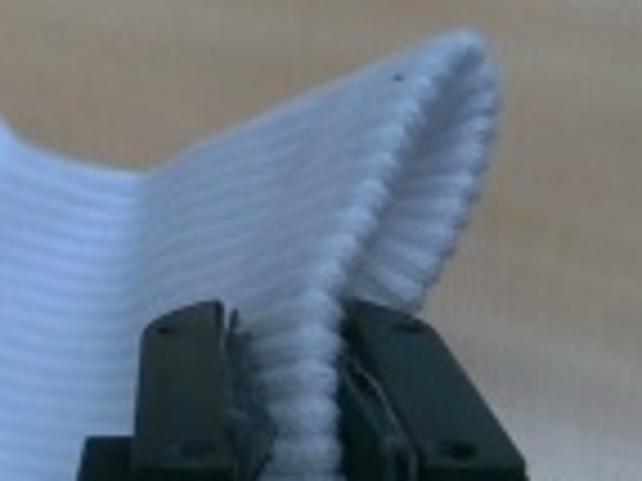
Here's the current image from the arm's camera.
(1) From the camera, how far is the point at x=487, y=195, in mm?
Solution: roughly 175 mm
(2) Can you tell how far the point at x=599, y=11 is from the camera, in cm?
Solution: roughly 19.0 cm
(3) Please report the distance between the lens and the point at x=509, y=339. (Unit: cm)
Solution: roughly 16.3 cm
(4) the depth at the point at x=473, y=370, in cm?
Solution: roughly 16.1 cm
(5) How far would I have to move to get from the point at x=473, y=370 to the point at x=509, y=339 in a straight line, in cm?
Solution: roughly 0.8 cm
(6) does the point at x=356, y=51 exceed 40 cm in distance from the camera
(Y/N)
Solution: N
